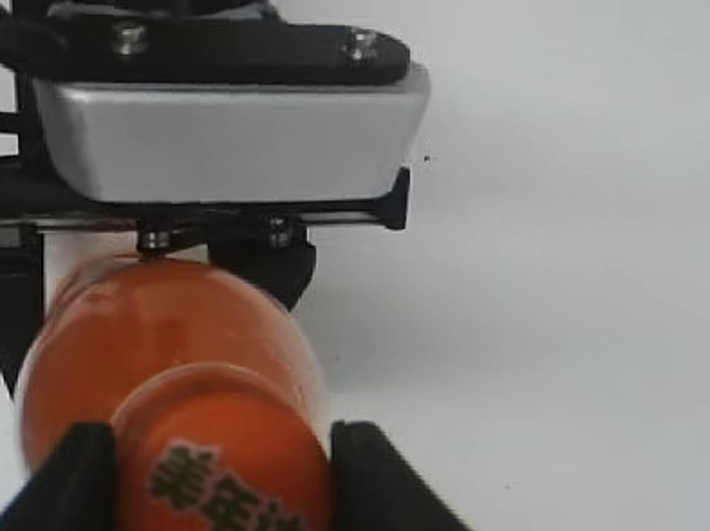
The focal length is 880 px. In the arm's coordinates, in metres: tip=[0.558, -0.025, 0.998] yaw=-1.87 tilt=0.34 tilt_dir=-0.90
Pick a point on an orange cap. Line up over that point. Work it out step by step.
Orange cap: pixel (224, 513)
Spot straight below the gripper: (224, 490)
Error right in the image ≈ -0.003 m
Error up in the image ≈ 0.002 m
Image right, in the arm's axes = (cos(yaw), sin(yaw)) = (cos(-1.87), sin(-1.87)) = (-0.295, -0.956)
Image up, in the arm's axes = (-sin(yaw), cos(yaw)) = (0.956, -0.295)
Move = error right × image right + error up × image up = -0.003 × (-0.295, -0.956) + 0.002 × (0.956, -0.295) = (0.003, 0.002) m
Goal = tip + move = (0.558, -0.025) + (0.003, 0.002) = (0.561, -0.023) m
Distance to move = √(0.003² + 0.002²) = 0.004 m
Lined up before the move (within 0.02 m)? 0.004 < 0.02, so yes
